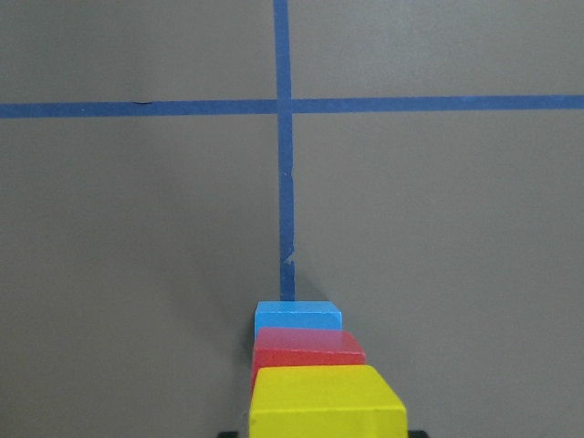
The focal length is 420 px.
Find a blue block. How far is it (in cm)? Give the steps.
Location: (323, 315)
Edge pixels: (254, 318), (341, 313)
Size in the image = √((341 - 254)² + (318 - 313)²) = 87 px
Physical size ≈ 4.7 cm
Distance = focal length · physical size / size in the image = 420 · 4.7 / 87 = 22.7 cm
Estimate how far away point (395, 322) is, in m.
0.28
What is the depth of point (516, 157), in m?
0.29
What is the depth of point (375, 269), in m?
0.28
